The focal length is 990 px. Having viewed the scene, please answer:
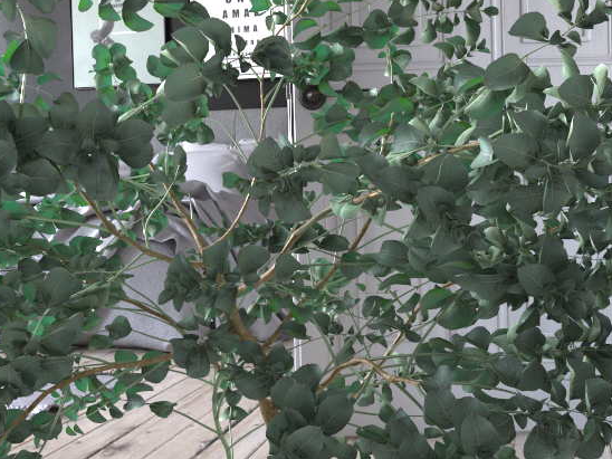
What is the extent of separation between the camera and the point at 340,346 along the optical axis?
2886mm

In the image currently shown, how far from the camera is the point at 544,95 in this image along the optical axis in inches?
36.3

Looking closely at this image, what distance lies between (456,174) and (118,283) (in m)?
0.64

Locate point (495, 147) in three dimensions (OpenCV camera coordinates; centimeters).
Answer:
(13, -6, 68)

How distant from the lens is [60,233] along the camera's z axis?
4.74 m

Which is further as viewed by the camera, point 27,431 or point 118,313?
point 118,313

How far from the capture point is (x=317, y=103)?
2.81m

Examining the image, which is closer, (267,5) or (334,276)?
(267,5)

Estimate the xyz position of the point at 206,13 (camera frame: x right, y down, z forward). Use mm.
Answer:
(-107, -230, 1050)

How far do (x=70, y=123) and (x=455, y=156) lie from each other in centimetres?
29

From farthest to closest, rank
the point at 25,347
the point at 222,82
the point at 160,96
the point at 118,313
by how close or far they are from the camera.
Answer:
the point at 118,313, the point at 160,96, the point at 25,347, the point at 222,82

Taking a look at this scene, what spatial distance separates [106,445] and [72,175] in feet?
7.41

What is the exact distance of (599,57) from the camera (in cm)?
287

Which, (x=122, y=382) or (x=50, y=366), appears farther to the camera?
(x=122, y=382)

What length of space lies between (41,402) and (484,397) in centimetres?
293

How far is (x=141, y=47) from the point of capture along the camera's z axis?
24.6ft

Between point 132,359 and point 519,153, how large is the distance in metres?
0.62

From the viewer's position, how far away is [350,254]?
111 centimetres

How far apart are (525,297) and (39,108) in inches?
16.6

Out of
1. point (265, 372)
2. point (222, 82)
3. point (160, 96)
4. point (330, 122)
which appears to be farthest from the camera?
point (330, 122)

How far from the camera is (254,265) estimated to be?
0.81 metres

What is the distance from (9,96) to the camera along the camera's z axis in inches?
49.7

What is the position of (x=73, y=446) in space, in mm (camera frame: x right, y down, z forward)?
(-673, 625, 2869)
